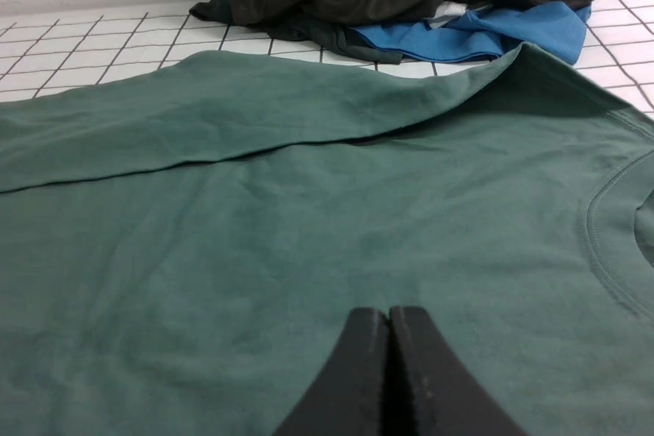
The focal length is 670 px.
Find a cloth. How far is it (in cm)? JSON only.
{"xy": [485, 34], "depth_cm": 56.1}
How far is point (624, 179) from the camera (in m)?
0.41
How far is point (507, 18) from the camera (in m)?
0.57
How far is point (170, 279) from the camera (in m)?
0.36
